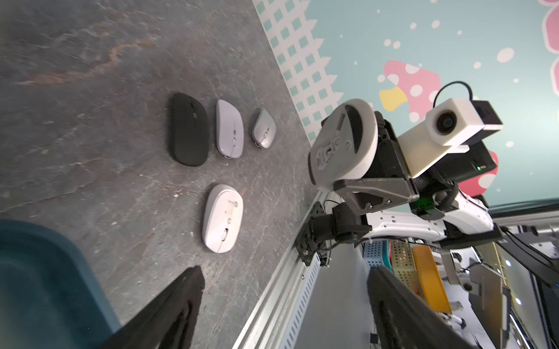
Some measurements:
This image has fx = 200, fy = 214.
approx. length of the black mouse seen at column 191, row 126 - 10.5 centimetres.
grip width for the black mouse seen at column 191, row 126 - 5.5 centimetres.
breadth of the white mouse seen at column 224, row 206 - 5.7 centimetres.
